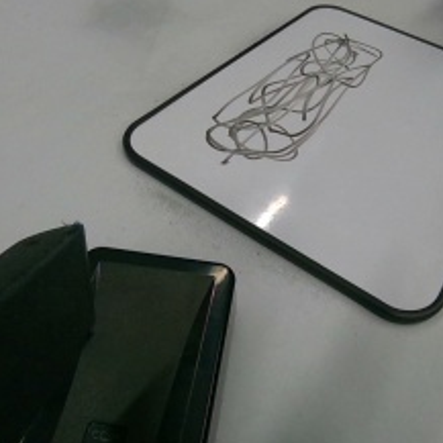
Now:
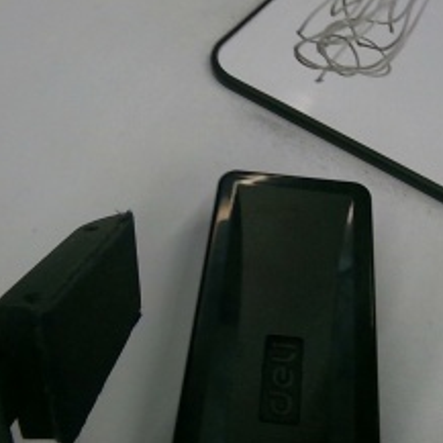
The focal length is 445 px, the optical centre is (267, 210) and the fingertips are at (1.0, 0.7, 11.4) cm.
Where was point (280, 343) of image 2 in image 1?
[100, 432]
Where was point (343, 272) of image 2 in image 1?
[188, 355]
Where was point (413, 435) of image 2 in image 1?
out of view
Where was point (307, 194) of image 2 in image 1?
[167, 274]
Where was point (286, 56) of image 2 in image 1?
[198, 138]
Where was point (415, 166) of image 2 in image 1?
[306, 248]
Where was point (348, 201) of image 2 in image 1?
[209, 282]
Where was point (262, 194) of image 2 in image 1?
[121, 273]
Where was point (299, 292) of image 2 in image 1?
[134, 379]
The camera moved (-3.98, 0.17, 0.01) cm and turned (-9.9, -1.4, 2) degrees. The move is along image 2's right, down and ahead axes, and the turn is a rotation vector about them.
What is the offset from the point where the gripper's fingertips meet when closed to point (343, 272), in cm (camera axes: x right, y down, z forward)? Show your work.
Match in image 1: (188, 355)
Lens distortion: small
Corrected for the turn = (188, 355) rotated by (9.9, 1.4, -2) degrees = (206, 276)
Disparity in x = 206 − 343 = -137 px
Pixels from centre = 206 − 267 = -61 px
Depth = (focal length × move right − pixels from centre × move ahead) / disparity = (445 × (-3.98) − (-61) × 0.01) / (-137) = (-1771.1 − (-0.61)) / (-137) = -1770.49 / (-137) = 12.9 cm
Right of the camera = (x − centre x) × depth / focal length = (343 − 267) × 12.9 / 445 = 2.2 cm
Down from the camera = (y − centre y) × depth / focal length = (272 − 210) × 12.9 / 445 = 1.8 cm
Offset = (right, down, depth) − fingertips = (2.2, 1.8, 12.9) − (1.0, 0.7, 11.4) = (1.2, 1.1, 1.5) cm
Between the fingers? maybe
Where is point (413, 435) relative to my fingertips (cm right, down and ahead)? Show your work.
Match in image 1: out of view, so can't triangulate
Depth by eye ≈ 13.3 cm
Right of the camera = (x − centre x) × depth / focal length = (413 − 267) × 13.3 / 445 = 4.4 cm
Down from the camera = (y − centre y) × depth / focal length = (435 − 210) × 13.3 / 445 = 6.7 cm
Offset = (right, down, depth) − fingertips = (4.4, 6.7, 13.3) − (1.0, 0.7, 11.4) = (3.4, 6.0, 1.9) cm
Between the fingers? no
